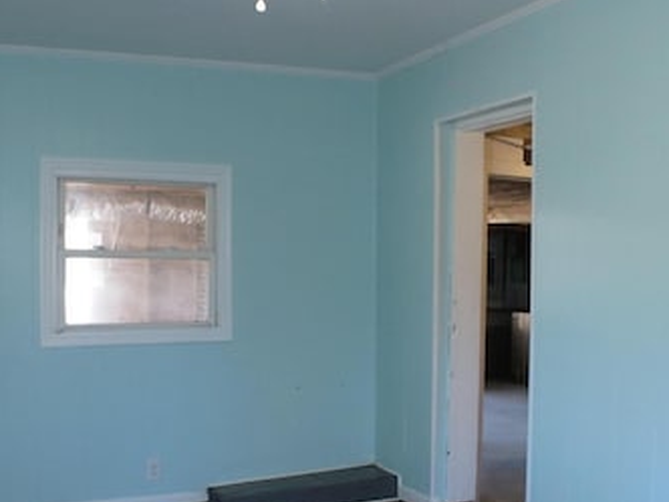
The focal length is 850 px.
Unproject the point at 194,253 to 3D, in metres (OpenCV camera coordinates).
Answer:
(-0.80, 0.02, 4.98)

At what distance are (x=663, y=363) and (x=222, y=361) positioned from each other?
8.96 ft

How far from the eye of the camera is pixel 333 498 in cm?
472

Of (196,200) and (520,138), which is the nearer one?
(196,200)

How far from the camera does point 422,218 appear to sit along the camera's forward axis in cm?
471

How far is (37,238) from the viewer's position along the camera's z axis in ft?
15.3

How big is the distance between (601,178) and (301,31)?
5.61 feet

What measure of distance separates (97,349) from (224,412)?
79cm

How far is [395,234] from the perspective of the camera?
16.4ft

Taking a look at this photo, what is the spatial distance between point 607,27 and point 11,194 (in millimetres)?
3095

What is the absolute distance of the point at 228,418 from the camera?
16.2 feet

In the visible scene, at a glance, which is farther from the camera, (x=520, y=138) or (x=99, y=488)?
(x=520, y=138)

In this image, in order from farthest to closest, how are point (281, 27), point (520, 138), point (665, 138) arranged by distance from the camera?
point (520, 138)
point (281, 27)
point (665, 138)

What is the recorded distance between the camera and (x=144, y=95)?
4841 mm

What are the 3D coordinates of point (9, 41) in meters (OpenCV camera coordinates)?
(-1.61, -1.03, 4.50)

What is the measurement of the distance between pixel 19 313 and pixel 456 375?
2.33 m

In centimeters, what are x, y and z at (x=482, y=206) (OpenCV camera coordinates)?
(80, -24, 454)

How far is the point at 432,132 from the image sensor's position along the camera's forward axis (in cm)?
461

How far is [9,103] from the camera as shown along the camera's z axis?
15.2 ft

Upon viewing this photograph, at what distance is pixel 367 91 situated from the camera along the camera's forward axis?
5254mm

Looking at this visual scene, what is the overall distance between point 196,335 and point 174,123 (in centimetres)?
119

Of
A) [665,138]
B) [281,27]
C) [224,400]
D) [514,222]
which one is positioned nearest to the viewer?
[665,138]

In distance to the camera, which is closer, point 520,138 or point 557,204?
point 557,204
